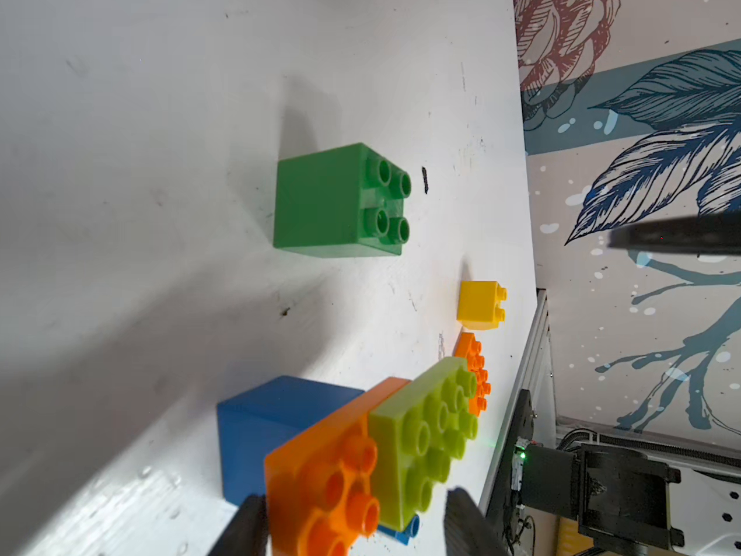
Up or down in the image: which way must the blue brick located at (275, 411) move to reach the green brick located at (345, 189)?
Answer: up
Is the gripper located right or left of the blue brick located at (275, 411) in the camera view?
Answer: right
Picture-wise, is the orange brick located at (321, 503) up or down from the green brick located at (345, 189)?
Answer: down
